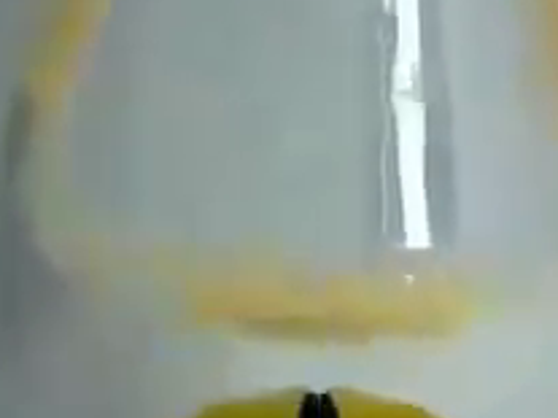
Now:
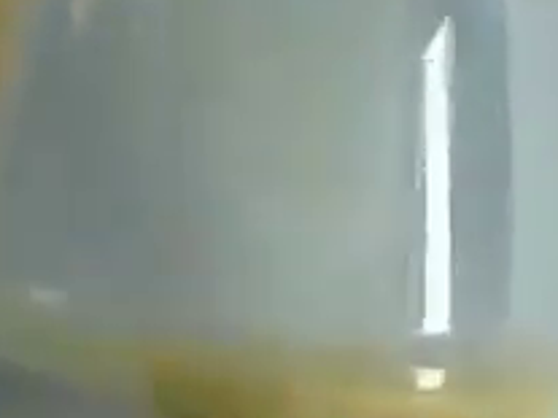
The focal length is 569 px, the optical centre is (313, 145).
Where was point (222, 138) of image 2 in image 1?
[211, 152]
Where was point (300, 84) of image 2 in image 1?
[273, 109]
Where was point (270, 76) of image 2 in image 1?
[249, 104]
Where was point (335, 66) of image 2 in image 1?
[301, 94]
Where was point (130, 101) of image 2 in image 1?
[137, 124]
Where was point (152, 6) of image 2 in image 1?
[152, 50]
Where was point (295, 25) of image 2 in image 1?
[268, 63]
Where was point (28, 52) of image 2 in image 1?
[51, 86]
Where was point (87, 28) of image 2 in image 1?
[100, 67]
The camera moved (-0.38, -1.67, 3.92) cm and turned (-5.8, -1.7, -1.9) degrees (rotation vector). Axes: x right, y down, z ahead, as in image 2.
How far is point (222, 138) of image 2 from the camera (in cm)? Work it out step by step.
In image 1: (211, 152)
Lens distortion: small
With the camera's turn undone = (211, 152) rotated by (5.8, 1.7, 1.9) degrees = (229, 91)
Parallax in y = 91 - 138 = -47 px
Pixels from centre = 91 - 145 = -54 px
Depth = (focal length × move down - pixels from centre × move ahead) / parallax = (569 × (-1.67) - (-54) × 3.92) / (-47) = (-950.23 - (-211.68)) / (-47) = -738.55 / (-47) = 15.7 cm
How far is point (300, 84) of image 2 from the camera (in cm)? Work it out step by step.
In image 1: (273, 109)
Lens distortion: small
With the camera's turn undone = (273, 109) rotated by (5.8, 1.7, 1.9) degrees = (292, 50)
Parallax in y = 50 - 84 = -34 px
Pixels from centre = 50 - 145 = -95 px
Depth = (focal length × move down - pixels from centre × move ahead) / parallax = (569 × (-1.67) - (-95) × 3.92) / (-34) = (-950.23 - (-372.4)) / (-34) = -577.83 / (-34) = 17.0 cm
